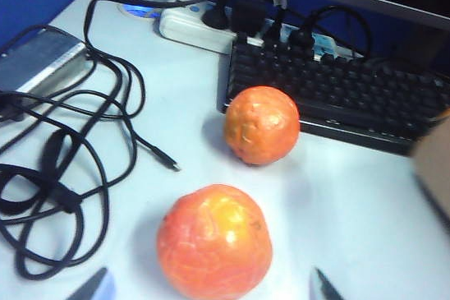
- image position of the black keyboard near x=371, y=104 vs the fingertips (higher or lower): higher
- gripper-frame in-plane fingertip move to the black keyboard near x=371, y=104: right: 0.16 m, down: 0.12 m
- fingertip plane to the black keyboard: 0.35 m
